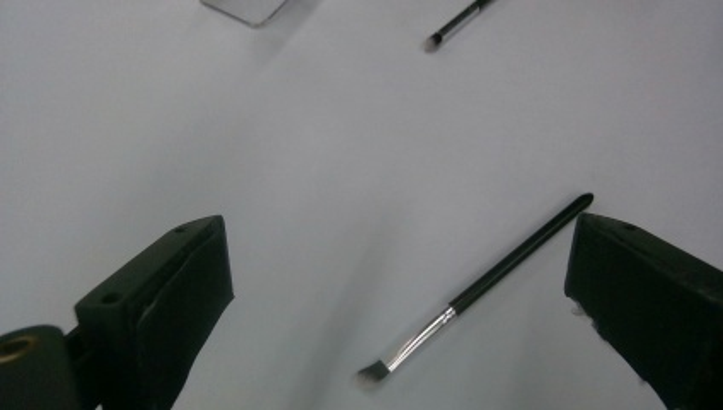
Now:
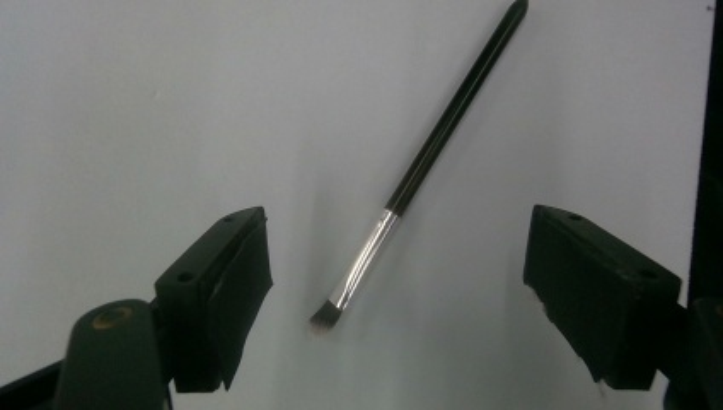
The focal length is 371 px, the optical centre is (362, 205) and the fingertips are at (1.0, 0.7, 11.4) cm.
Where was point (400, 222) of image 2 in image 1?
[457, 318]
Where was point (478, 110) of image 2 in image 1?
[543, 256]
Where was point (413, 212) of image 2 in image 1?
[472, 314]
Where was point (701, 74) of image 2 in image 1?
out of view
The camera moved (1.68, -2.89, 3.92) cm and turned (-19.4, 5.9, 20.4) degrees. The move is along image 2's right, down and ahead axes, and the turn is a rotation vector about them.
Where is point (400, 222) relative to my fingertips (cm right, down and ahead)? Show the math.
Match in image 1: (457, 318)
Lens distortion: small
Without the rotation = (457, 318) rotated by (19.4, -5.9, -20.4) degrees = (425, 159)
Shift in y = 159 − 222 = -63 px
Pixels from centre = 159 − 205 = -46 px
Depth = (focal length × move down − pixels from centre × move ahead) ÷ shift = (371 × (-2.89) − (-46) × 3.92) ÷ (-63) = (-1072.19 − (-180.32)) ÷ (-63) = -891.87 ÷ (-63) = 14.2 cm
Right of the camera = (x − centre x) × depth ÷ focal length = (400 − 362) × 14.2 ÷ 371 = 1.5 cm
Down from the camera = (y − centre y) × depth ÷ focal length = (222 − 205) × 14.2 ÷ 371 = 0.7 cm
From the fingertips = (right, down, depth) − fingertips = (1.5, 0.7, 14.2) − (1.0, 0.7, 11.4) = (0.5, 0.0, 2.8) cm
Between the fingers? no
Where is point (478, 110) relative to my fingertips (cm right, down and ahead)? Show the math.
Match in image 1: (543, 256)
Lens distortion: small
Without the rotation = (543, 256) rotated by (19.4, -5.9, -20.4) degrees = (488, 72)
Shift in y = 72 − 110 = -38 px
Pixels from centre = 72 − 205 = -133 px
Depth = (focal length × move down − pixels from centre × move ahead) ÷ shift = (371 × (-2.89) − (-133) × 3.92) ÷ (-38) = (-1072.19 − (-521.36)) ÷ (-38) = -550.83 ÷ (-38) = 14.5 cm
Right of the camera = (x − centre x) × depth ÷ focal length = (478 − 362) × 14.5 ÷ 371 = 4.5 cm
Down from the camera = (y − centre y) × depth ÷ focal length = (110 − 205) × 14.5 ÷ 371 = -3.7 cm
From the fingertips = (right, down, depth) − fingertips = (4.5, -3.7, 14.5) − (1.0, 0.7, 11.4) = (3.5, -4.4, 3.1) cm
Between the fingers? no
